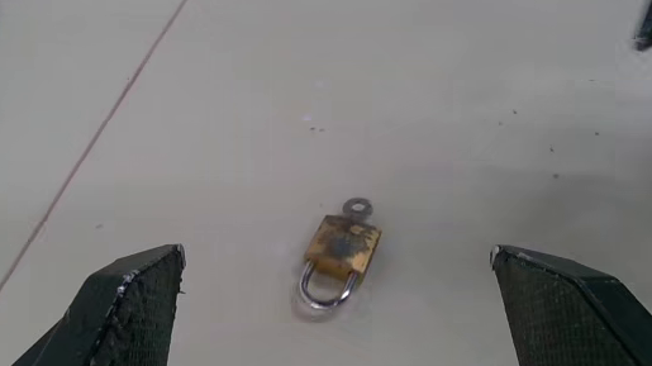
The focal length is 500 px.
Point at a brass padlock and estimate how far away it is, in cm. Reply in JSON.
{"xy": [343, 246], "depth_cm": 18.2}
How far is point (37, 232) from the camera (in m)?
0.20
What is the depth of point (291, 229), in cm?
19.5
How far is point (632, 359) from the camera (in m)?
0.06
